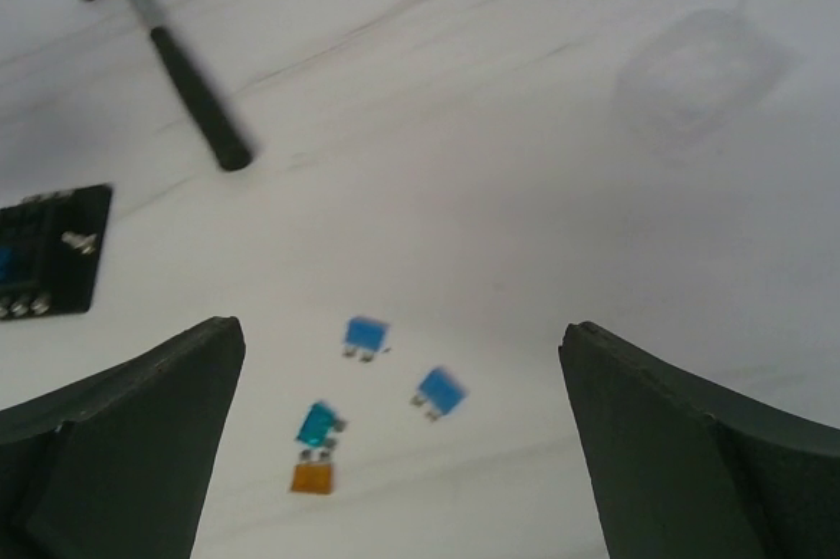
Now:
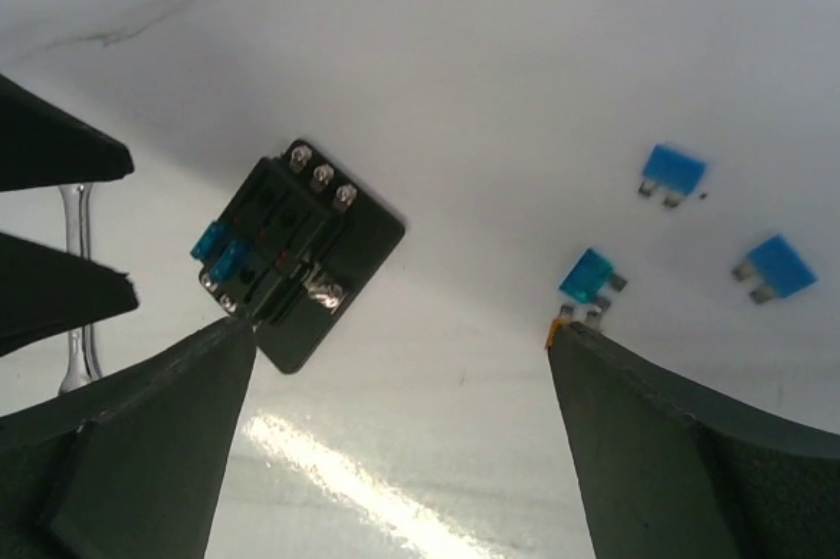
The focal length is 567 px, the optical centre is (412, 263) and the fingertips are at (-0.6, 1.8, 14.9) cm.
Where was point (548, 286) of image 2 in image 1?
[286, 440]
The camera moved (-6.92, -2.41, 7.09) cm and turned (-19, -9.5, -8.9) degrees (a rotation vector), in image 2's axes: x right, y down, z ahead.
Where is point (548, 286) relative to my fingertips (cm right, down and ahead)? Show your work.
In image 1: (286, 440)
Lens distortion: small
Without the rotation = (286, 440) rotated by (19, 9.5, 8.9) degrees = (376, 232)
Parallax in x = 376 - 548 = -172 px
Pixels from centre = 376 - 412 = -36 px
Depth = (focal length * move right - pixels from centre * move ahead) / parallax = (567 * (-6.92) - (-36) * 7.09) / (-172) = (-3923.64 - (-255.24)) / (-172) = -3668.4 / (-172) = 21.3 cm
Right of the camera = (x - centre x) * depth / focal length = (548 - 412) * 21.3 / 567 = 5.1 cm
Down from the camera = (y - centre y) * depth / focal length = (286 - 263) * 21.3 / 567 = 0.9 cm
Offset = (right, down, depth) - fingertips = (5.1, 0.9, 21.3) - (-0.6, 1.8, 14.9) = (5.7, -0.9, 6.4) cm
Between the fingers? no
